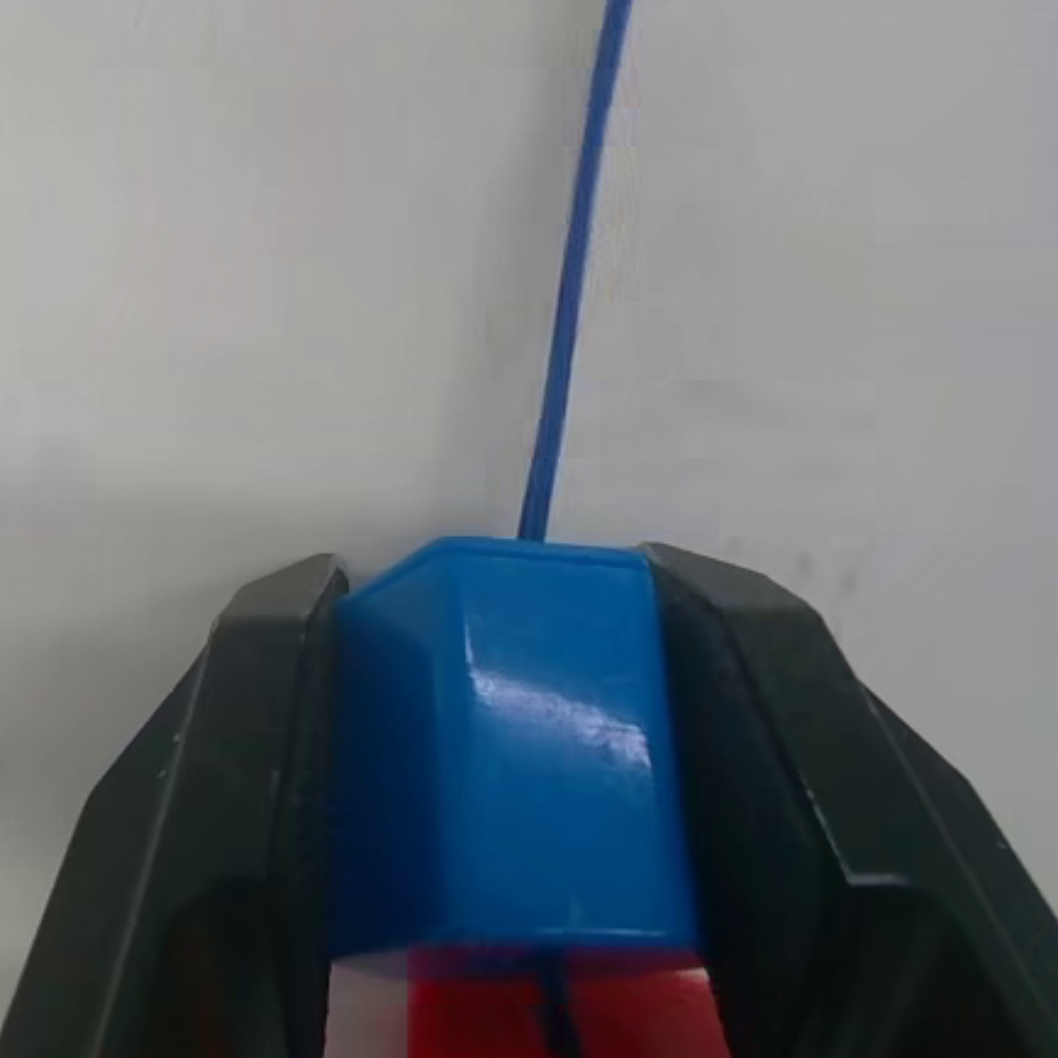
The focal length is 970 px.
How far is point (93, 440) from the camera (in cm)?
10.1
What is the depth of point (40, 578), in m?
0.098
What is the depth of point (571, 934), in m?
0.068
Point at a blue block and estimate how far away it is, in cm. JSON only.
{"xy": [500, 766], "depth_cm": 7.1}
